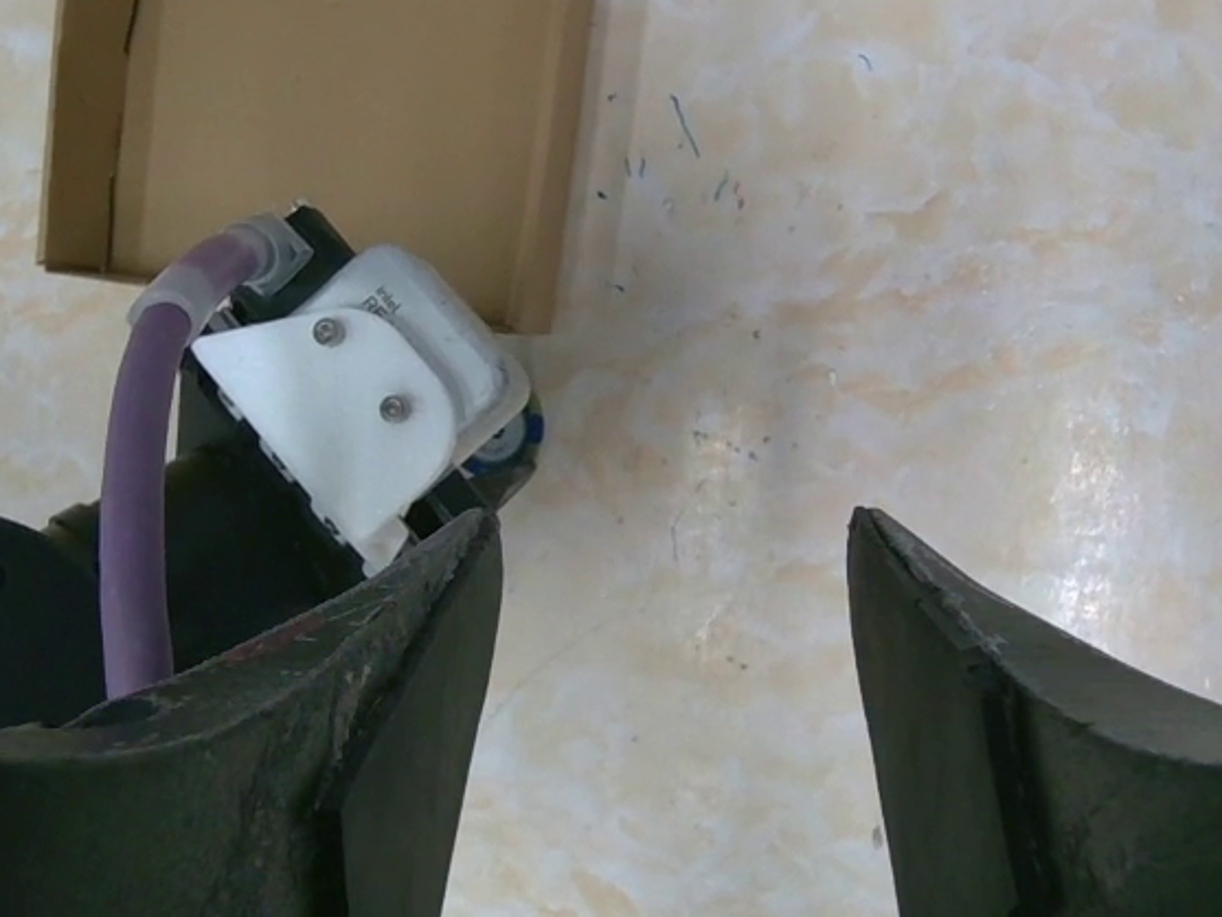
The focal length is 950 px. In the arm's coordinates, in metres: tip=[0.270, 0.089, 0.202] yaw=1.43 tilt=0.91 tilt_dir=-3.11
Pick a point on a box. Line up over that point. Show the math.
Box: at (319, 49)
Spot straight below the gripper: (796, 466)
Gap right in the image ≈ -0.185 m
Gap up in the image ≈ 0.159 m
Image right, in the arm's axes = (cos(yaw), sin(yaw)) = (cos(1.43), sin(1.43)) = (0.140, 0.990)
Image up, in the arm's axes = (-sin(yaw), cos(yaw)) = (-0.990, 0.140)
Move = gap right × image right + gap up × image up = -0.185 × (0.140, 0.990) + 0.159 × (-0.990, 0.140) = (-0.183, -0.161) m
Target = tip + move = (0.270, 0.089) + (-0.183, -0.161) = (0.087, -0.072) m
Length of the move = √((-0.183)² + (-0.161)²) = 0.244 m
Lined up to begin with (within 0.02 m)? 0.244 ≥ 0.02, so no
